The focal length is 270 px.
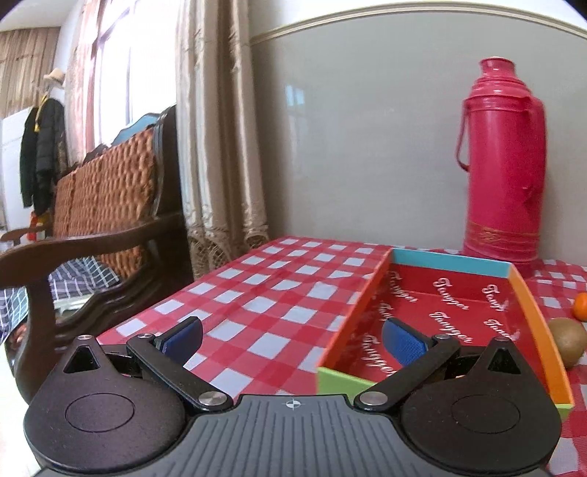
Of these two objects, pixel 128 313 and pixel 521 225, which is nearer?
pixel 521 225

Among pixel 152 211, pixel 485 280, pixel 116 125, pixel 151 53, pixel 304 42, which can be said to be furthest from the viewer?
pixel 116 125

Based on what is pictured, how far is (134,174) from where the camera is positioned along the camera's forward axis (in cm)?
73.7

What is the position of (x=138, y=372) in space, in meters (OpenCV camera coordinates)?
(-0.056, 0.043, 0.081)

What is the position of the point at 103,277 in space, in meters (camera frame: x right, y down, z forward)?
(-0.630, 0.080, 0.749)

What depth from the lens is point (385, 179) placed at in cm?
55.4

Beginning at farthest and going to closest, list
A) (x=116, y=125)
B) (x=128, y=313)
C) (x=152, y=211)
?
(x=116, y=125), (x=152, y=211), (x=128, y=313)

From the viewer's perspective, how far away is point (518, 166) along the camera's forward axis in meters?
0.284

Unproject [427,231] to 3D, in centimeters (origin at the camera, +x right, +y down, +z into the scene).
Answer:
(28.7, -4.7, 53.5)

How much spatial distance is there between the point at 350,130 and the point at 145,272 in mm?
656

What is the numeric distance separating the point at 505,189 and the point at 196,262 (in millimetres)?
682

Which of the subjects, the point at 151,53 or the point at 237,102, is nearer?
the point at 237,102

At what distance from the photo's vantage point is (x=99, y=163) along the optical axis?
0.941 m

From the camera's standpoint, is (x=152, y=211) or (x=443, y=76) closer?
(x=443, y=76)

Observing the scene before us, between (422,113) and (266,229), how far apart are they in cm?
46.2

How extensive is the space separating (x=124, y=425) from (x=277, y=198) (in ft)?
2.256

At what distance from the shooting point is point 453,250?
485mm

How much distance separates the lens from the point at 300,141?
2.055ft

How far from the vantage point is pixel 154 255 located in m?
0.696

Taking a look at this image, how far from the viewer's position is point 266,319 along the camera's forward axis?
31.3 cm

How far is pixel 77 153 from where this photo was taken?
1314 mm

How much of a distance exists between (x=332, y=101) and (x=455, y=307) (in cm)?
50.3

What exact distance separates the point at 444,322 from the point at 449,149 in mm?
379
